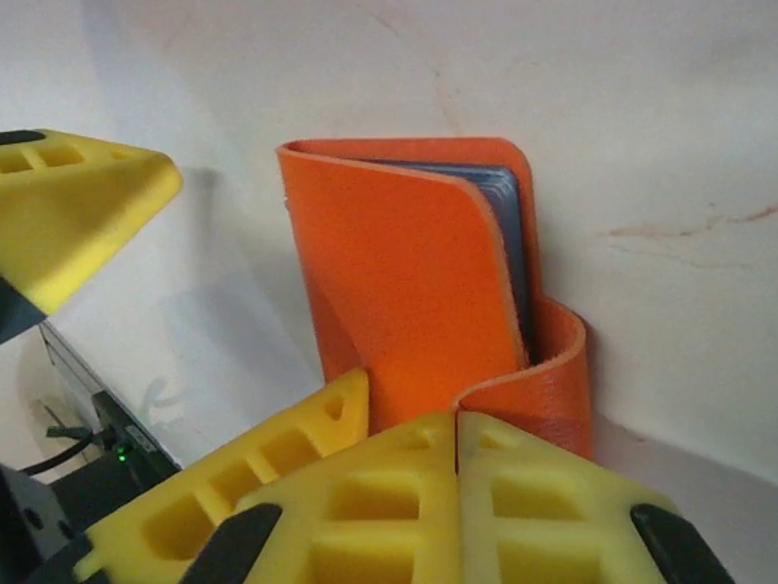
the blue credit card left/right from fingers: 7 millimetres to the right.
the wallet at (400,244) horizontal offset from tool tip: 11 millimetres to the left.
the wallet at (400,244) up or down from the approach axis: Up.
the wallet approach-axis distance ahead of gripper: 30 millimetres.
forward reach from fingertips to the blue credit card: 28 millimetres.
